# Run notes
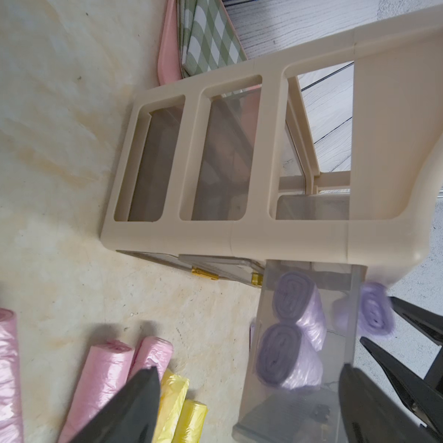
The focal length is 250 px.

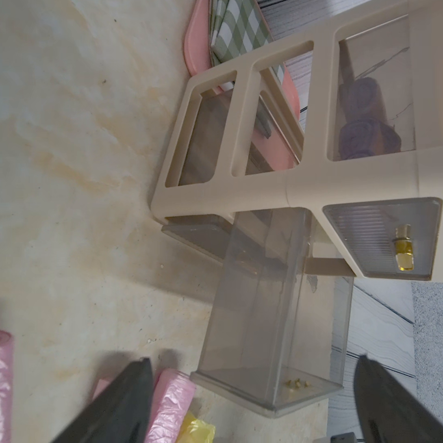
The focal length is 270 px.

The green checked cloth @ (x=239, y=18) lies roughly 41.9 cm from the fingertips.
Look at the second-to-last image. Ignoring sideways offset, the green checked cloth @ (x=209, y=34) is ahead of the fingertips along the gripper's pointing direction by 38.4 cm.
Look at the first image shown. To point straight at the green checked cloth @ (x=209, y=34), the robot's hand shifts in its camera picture up.
